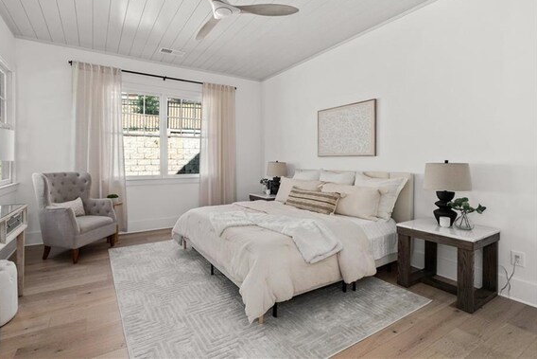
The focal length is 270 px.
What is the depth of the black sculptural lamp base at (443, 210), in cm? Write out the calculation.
Edge pixels: (451, 191), (451, 226)
Actual span: about 33.3 cm
Span in the image = 226 - 191 = 35 px
Distance = focal length * actual span / span in the image = 270 * 33.3 / 35 = 256.9 cm
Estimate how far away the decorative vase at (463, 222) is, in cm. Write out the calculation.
Edge pixels: (453, 224), (473, 224)
Actual span: about 18.2 cm
Span in the image = 473 - 453 = 20 px
Distance = focal length * actual span / span in the image = 270 * 18.2 / 20 = 245.7 cm
